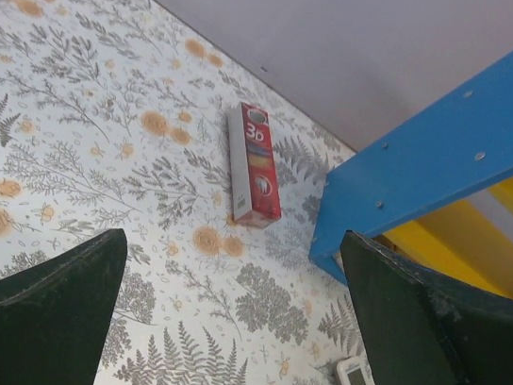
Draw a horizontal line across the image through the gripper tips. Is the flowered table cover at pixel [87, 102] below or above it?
In the image, the flowered table cover at pixel [87, 102] is above the gripper tips.

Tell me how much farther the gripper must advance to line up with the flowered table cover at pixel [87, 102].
31.5 cm.

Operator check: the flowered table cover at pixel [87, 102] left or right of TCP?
Confirmed: left.

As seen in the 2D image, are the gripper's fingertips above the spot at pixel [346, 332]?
Yes.

